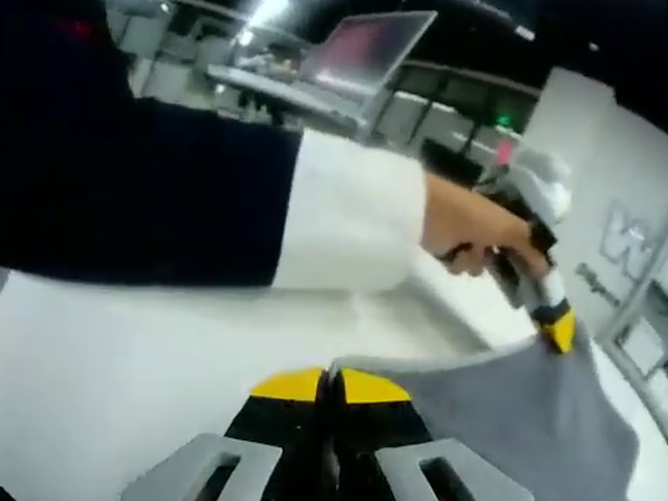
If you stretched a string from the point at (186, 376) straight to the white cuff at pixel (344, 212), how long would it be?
12.3cm
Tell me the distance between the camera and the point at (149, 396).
9.5cm
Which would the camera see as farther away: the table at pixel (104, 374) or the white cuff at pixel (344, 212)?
the white cuff
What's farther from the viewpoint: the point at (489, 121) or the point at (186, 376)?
the point at (489, 121)
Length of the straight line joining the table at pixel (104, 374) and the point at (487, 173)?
275.8cm
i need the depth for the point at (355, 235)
16.7cm
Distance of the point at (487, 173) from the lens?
227.8cm
